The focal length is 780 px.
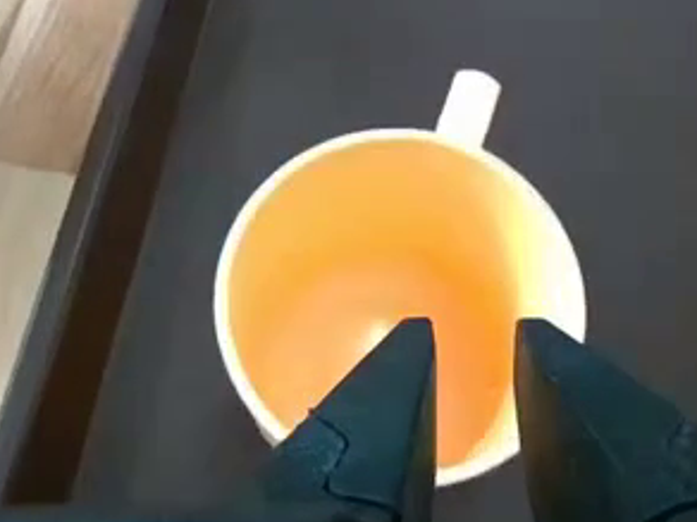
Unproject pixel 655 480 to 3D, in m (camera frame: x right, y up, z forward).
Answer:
(0.025, -0.018, 0.062)

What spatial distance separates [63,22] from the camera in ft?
1.015

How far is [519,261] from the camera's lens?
8.09 inches

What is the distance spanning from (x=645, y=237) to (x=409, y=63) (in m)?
0.116

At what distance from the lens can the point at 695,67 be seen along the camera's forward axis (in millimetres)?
315

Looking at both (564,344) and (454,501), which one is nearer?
(564,344)

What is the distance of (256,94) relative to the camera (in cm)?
30.1

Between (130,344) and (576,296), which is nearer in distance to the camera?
(576,296)

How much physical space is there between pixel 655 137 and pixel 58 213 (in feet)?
0.755

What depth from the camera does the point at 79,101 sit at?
0.298m

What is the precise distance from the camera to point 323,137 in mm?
296

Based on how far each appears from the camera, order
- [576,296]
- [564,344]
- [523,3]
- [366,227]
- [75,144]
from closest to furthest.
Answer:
[564,344] → [576,296] → [366,227] → [75,144] → [523,3]

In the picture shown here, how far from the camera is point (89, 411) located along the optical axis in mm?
256

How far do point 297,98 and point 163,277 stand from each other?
0.282ft

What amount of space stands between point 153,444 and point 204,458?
0.017 meters

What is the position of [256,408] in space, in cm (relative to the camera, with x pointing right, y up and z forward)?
(-1.9, -3.1, 17.0)

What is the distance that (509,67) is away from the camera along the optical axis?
0.311 metres

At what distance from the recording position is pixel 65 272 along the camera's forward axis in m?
0.253

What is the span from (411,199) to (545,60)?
0.131 m

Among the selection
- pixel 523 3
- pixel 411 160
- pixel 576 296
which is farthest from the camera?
pixel 523 3

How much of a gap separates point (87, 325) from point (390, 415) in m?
0.201

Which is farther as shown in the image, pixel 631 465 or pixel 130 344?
pixel 130 344

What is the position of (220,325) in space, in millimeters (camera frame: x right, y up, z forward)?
(-28, -14, 174)
